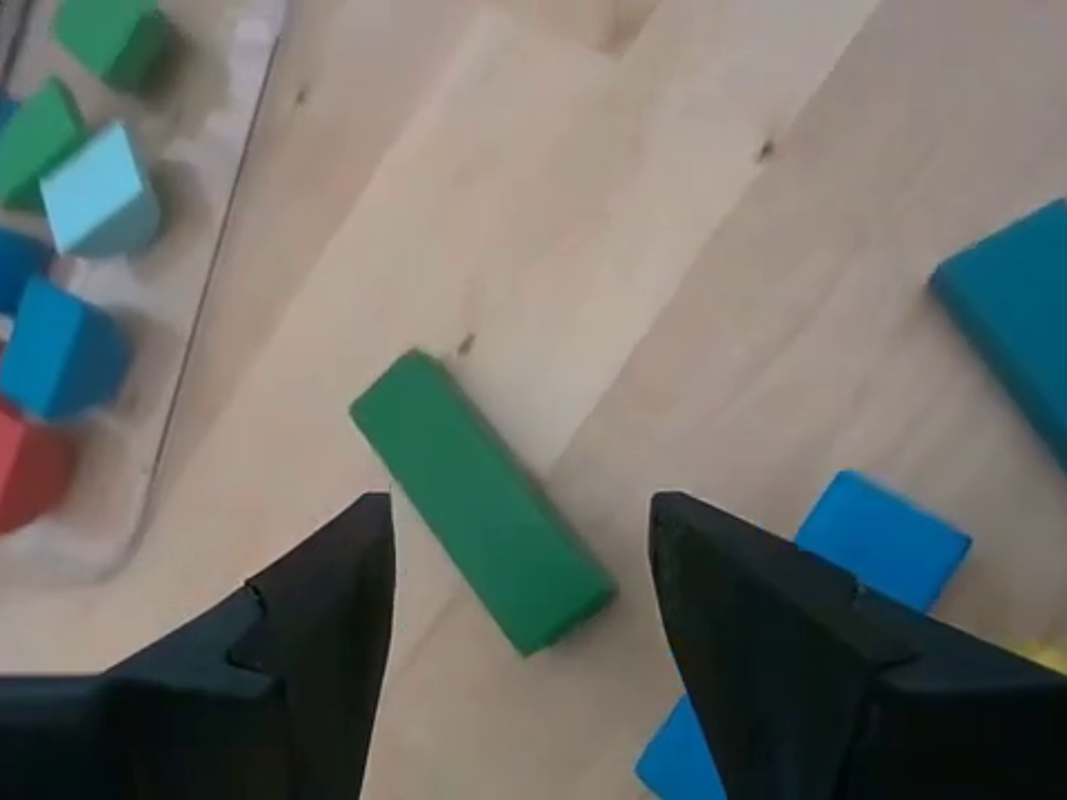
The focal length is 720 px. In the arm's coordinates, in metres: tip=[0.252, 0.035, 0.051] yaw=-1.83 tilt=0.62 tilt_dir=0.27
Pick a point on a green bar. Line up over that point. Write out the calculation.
Green bar: at (476, 501)
Spot straight below the gripper: (587, 534)
Error right in the image ≈ -0.024 m
Error up in the image ≈ 0.008 m
Image right, in the arm's axes = (cos(yaw), sin(yaw)) = (cos(-1.83), sin(-1.83)) = (-0.256, -0.967)
Image up, in the arm's axes = (-sin(yaw), cos(yaw)) = (0.967, -0.256)
Move = error right * image right + error up * image up = -0.024 * (-0.256, -0.967) + 0.008 * (0.967, -0.256) = (0.014, 0.021) m
Target = tip + move = (0.252, 0.035) + (0.014, 0.021) = (0.266, 0.056) m
Length of the move = sqrt(0.014^2 + 0.021^2) = 0.025 m
Lined up before moving (within 0.02 m)? 0.025 >= 0.02, so no
